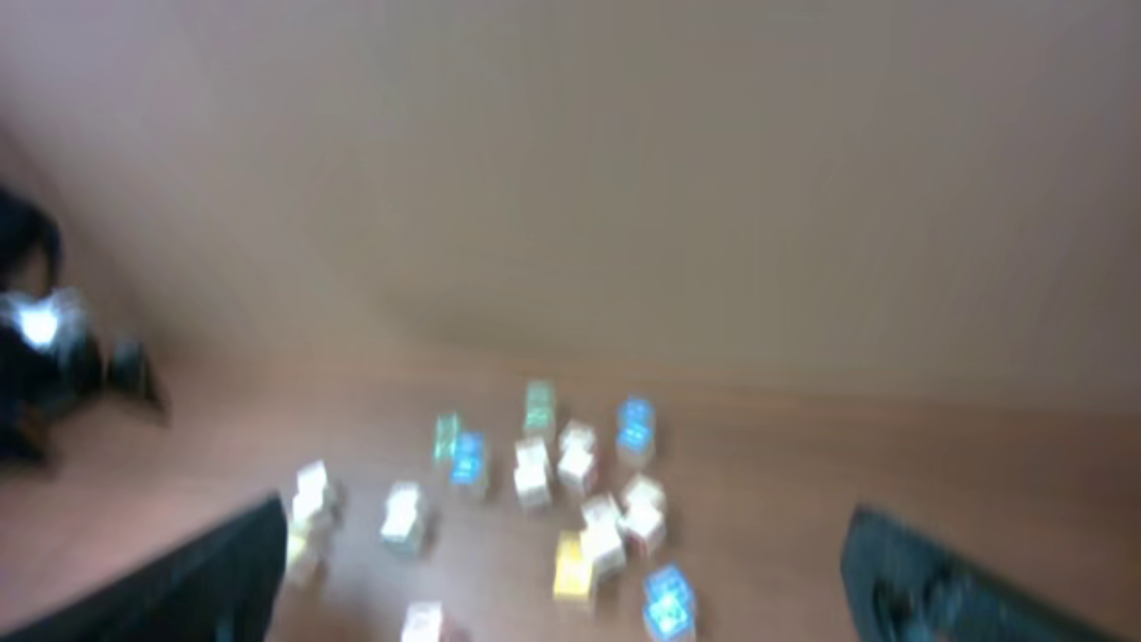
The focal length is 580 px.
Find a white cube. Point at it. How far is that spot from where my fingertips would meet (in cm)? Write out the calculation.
Where the fingertips would meet: pixel (563, 532), depth ~ 9.5 cm
White cube: pixel (576, 464), depth ~ 57.4 cm
Forward = object depth - fingertip depth = 57.4 - 9.5 = 47.9 cm
Right of the fingertips ~ 1.2 cm
Down from the fingertips ~ 10.9 cm
Total distance = sqrt(forward**2 + right**2 + down**2) = sqrt(47.9**2 + 1.2**2 + 10.9**2) = 49.1 cm
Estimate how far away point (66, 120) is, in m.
0.740
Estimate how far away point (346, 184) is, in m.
0.664
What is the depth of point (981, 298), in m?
0.518
